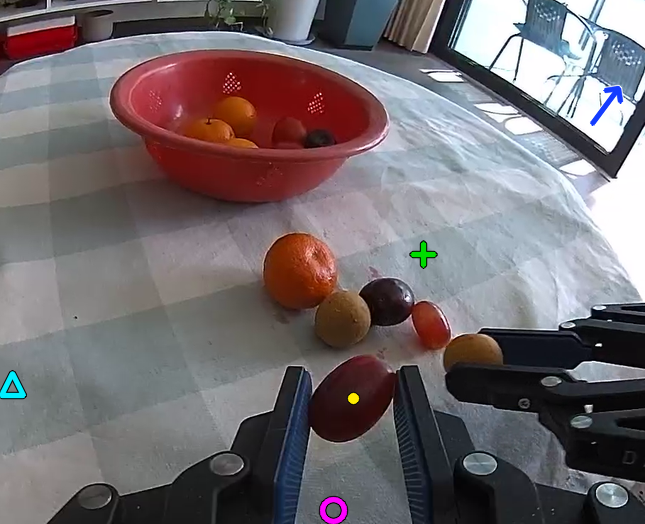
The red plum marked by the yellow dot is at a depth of 0.12 m.
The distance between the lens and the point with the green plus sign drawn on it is 0.29 m.
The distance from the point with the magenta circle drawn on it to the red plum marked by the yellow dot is 0.07 m.
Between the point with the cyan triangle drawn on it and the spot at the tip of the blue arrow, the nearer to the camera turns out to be the point with the cyan triangle drawn on it.
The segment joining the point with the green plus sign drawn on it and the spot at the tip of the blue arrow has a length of 2.57 m.
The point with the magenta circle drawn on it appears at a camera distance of 0.16 m.
